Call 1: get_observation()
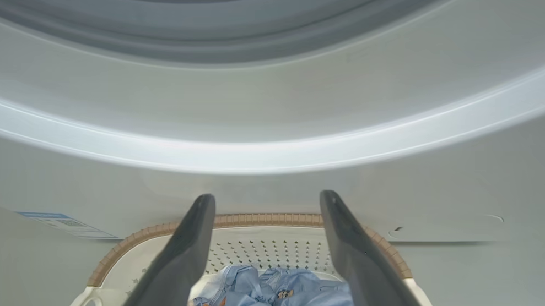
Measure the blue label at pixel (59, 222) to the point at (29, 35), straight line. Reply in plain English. ~27.2 centimetres
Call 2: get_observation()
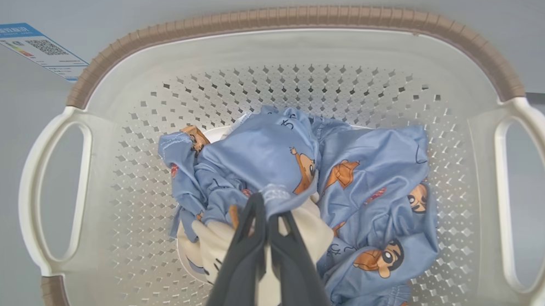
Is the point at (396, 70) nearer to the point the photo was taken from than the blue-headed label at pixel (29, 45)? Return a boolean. True
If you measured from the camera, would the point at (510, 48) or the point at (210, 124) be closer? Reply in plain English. the point at (510, 48)
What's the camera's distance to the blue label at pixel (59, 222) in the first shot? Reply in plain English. The camera is 30.8 centimetres from the blue label at pixel (59, 222) in the first shot.
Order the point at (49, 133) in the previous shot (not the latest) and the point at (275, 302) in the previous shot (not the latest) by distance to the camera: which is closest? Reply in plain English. Closer: the point at (49, 133) in the previous shot (not the latest)
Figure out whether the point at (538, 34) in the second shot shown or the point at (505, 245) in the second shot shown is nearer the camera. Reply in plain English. The point at (505, 245) in the second shot shown is nearer.
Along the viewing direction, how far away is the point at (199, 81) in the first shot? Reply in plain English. Its depth is about 14.3 centimetres.
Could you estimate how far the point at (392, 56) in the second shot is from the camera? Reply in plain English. The camera is 19.4 centimetres from the point at (392, 56) in the second shot.
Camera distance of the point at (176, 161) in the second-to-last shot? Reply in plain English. It's about 18.5 centimetres away.
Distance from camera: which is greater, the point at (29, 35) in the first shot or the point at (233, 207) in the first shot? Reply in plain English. That would be the point at (233, 207) in the first shot.
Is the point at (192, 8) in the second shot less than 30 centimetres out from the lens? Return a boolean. True
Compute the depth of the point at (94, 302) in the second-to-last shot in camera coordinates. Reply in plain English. Its depth is about 23.8 centimetres.
